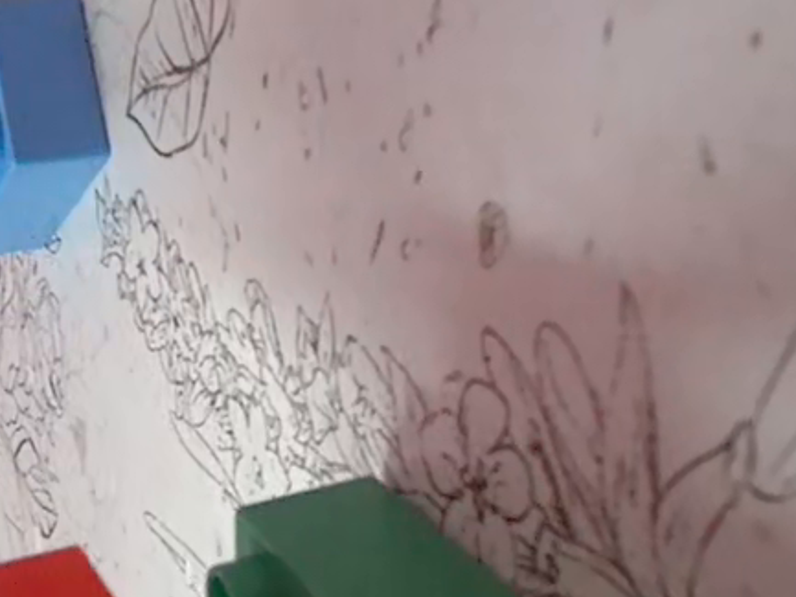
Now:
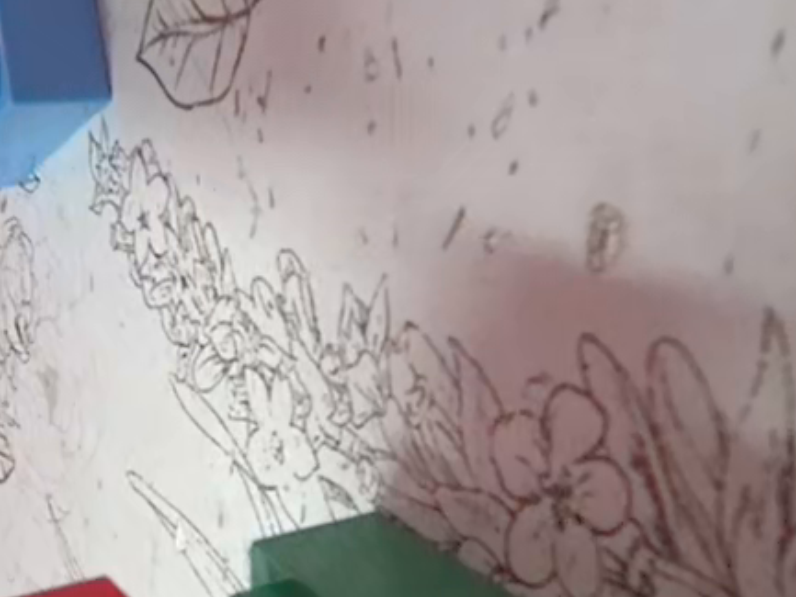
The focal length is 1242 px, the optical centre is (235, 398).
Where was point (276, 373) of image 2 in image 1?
[252, 400]
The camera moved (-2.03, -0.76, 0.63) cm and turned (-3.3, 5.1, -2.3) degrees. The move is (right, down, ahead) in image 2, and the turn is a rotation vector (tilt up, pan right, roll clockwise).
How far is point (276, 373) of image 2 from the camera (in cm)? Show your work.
In image 1: (252, 400)
Lens distortion: small
Without the rotation = (252, 400) rotated by (3.3, -5.1, 2.3) degrees = (143, 327)
Disparity in x = 143 - 276 = -133 px
Pixels from centre = 143 - 235 = -92 px
Depth = (focal length * move right - pixels from centre * move ahead) / disparity = (1242 * (-2.03) - (-92) * 0.63) / (-133) = (-2521.26 - (-57.96)) / (-133) = -2463.3 / (-133) = 18.5 cm
